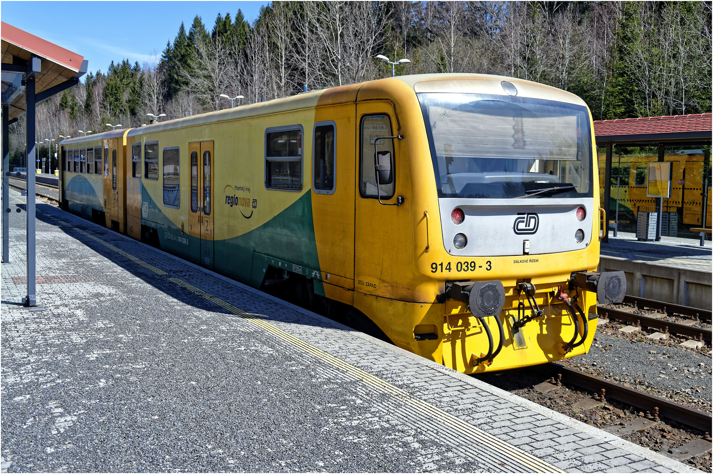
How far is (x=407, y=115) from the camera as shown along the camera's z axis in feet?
20.4

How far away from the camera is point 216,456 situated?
399cm

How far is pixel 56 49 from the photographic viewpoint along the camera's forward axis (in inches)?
296

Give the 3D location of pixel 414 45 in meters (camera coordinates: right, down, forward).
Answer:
(5.30, -17.39, 56.44)

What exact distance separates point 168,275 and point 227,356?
4.88 meters

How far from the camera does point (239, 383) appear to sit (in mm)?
5352

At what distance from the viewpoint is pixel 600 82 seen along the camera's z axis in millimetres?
36344

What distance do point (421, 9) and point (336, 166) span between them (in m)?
54.4

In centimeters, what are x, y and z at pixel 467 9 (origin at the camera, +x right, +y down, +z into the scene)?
(974, -1996, 5453)

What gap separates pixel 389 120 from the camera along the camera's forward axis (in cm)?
643

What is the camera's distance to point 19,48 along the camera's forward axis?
7203 millimetres

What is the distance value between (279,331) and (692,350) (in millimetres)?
5645

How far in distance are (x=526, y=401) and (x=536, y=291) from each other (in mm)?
1901

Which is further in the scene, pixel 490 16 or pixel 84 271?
pixel 490 16

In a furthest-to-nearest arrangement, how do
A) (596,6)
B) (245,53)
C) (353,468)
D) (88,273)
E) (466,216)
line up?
(245,53), (596,6), (88,273), (466,216), (353,468)

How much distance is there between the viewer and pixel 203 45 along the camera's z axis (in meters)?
64.0

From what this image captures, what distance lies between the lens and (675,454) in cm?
531

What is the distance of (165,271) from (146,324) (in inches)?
145

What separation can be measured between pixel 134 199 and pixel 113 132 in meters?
3.03

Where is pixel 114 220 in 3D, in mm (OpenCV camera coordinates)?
(-7006, -477, 18016)

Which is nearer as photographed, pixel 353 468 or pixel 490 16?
pixel 353 468

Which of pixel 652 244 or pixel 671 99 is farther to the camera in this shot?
pixel 671 99

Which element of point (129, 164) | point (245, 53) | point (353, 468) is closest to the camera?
point (353, 468)
